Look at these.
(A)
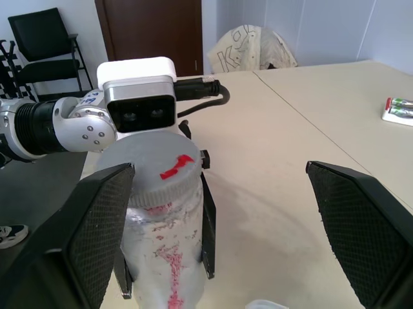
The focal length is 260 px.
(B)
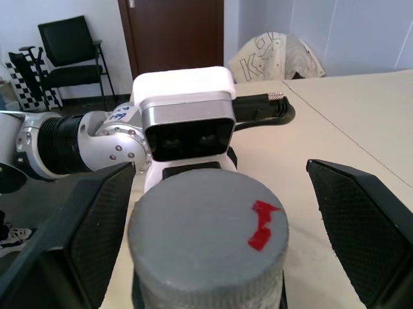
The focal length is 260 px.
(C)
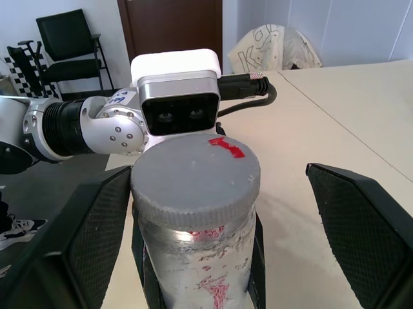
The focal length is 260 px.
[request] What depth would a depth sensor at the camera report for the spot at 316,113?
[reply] 19.8 inches
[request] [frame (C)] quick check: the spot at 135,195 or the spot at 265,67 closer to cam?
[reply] the spot at 135,195
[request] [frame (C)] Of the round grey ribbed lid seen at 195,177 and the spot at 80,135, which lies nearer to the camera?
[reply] the round grey ribbed lid seen at 195,177
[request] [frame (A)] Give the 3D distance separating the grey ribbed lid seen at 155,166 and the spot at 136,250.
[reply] 1.6 inches
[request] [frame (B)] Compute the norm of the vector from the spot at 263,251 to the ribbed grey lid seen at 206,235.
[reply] 0.6 inches
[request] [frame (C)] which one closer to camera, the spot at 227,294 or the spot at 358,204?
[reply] the spot at 358,204
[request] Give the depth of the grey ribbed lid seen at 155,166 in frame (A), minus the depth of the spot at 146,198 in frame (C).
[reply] 1.2 inches
